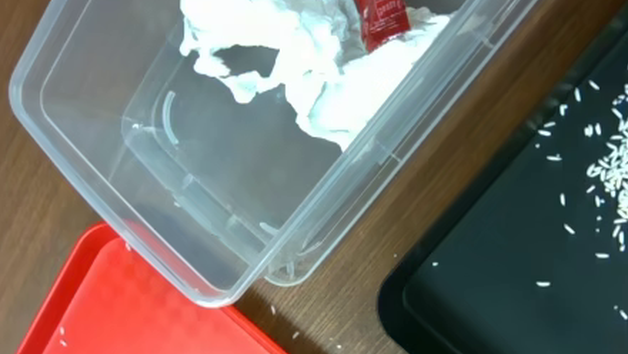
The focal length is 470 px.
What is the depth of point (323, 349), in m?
0.317
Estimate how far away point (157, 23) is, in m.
0.308
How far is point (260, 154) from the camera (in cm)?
32.1
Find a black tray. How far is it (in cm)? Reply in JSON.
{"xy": [507, 337], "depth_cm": 27.9}
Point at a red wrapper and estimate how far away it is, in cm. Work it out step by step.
Location: (380, 13)
Edge pixels: (360, 15), (404, 4)
Apparent span = √((404 − 360)² + (15 − 4)²) = 45 px
Physical span ≈ 2.6 cm
Distance from the camera = focal length × physical span / apparent span = 470 × 2.6 / 45 = 27.2 cm
